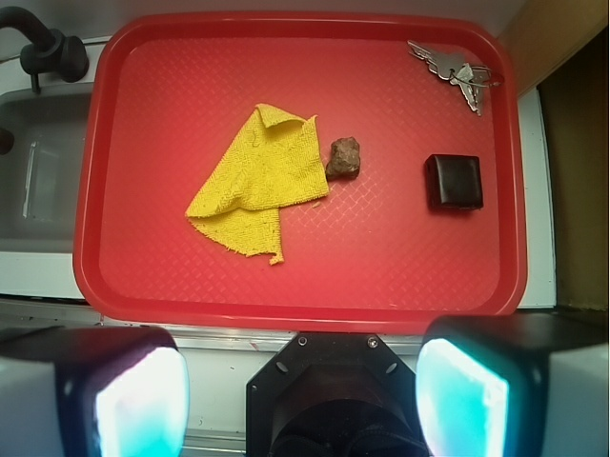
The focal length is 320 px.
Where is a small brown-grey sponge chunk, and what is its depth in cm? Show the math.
Location: (344, 158)
Edges: (329, 159), (359, 159)
Span in the image = 359 - 329 = 30 px
Real span ~ 2.7 cm
Depth = focal length * real span / span in the image = 320 * 2.7 / 30 = 28.8 cm
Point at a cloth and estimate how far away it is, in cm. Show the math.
Location: (259, 181)
Edges: (226, 248), (313, 116)
Span in the image = sqrt((313 - 226)**2 + (248 - 116)**2) = 158 px
Real span ~ 14.5 cm
Depth = focal length * real span / span in the image = 320 * 14.5 / 158 = 29.4 cm
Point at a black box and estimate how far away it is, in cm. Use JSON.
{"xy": [454, 181], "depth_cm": 27.6}
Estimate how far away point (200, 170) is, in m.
0.305
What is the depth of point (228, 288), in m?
0.294
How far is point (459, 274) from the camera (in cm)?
28.5
